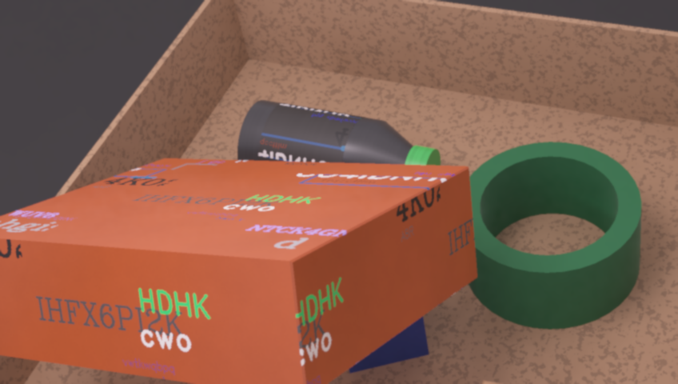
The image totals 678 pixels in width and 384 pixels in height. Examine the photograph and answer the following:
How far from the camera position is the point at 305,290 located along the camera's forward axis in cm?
49.0

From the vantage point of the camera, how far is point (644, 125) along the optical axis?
791mm

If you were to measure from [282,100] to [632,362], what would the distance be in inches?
12.54

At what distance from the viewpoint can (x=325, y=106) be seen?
0.850 meters

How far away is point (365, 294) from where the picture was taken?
53.1 centimetres

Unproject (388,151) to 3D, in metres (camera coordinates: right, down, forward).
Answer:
(0.029, -0.024, 0.744)

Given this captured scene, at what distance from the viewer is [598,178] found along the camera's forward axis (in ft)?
2.318

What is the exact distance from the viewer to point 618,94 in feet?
2.576

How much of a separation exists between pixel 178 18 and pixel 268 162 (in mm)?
317

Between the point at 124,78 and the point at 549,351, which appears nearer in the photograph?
the point at 549,351

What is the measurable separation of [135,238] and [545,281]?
23.4 centimetres

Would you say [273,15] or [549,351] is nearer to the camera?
[549,351]

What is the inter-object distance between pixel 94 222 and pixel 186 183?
0.076 m

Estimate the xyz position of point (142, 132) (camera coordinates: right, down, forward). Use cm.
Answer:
(-12.4, -3.8, 78.6)

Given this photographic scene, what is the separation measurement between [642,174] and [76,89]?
0.413 metres

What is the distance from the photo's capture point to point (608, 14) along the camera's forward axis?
0.881 meters

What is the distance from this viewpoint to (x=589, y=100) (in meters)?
0.799

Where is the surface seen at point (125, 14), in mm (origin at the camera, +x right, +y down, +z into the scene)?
(-166, -138, 970)

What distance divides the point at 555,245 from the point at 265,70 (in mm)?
267

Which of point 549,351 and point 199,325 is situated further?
point 549,351

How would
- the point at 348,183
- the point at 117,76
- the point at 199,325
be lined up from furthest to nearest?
1. the point at 117,76
2. the point at 348,183
3. the point at 199,325

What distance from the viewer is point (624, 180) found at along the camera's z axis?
693 millimetres

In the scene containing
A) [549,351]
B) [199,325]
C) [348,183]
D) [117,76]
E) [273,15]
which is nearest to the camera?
[199,325]
